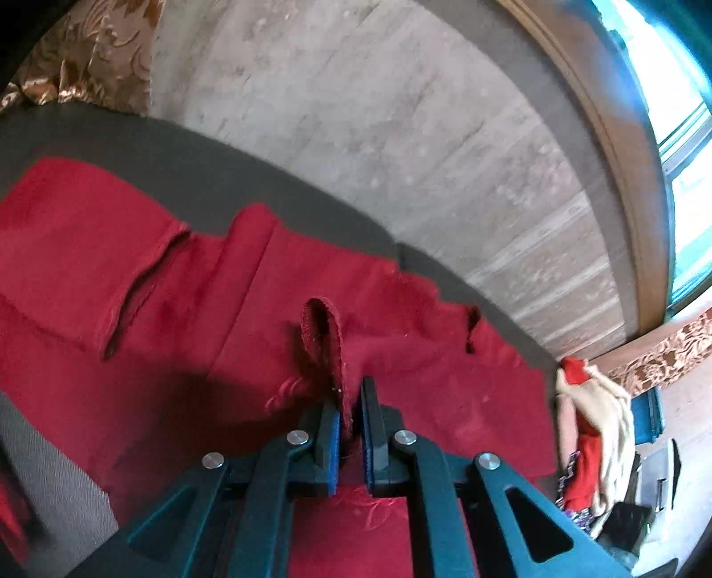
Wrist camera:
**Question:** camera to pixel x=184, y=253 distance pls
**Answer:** Roughly 6.1 in

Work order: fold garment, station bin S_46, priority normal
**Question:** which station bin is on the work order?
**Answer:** S_46

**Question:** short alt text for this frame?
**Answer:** Gripper jaws holding a fold of red fabric

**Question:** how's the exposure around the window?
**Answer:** Blown out, very bright

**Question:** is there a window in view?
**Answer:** Yes, at the upper right

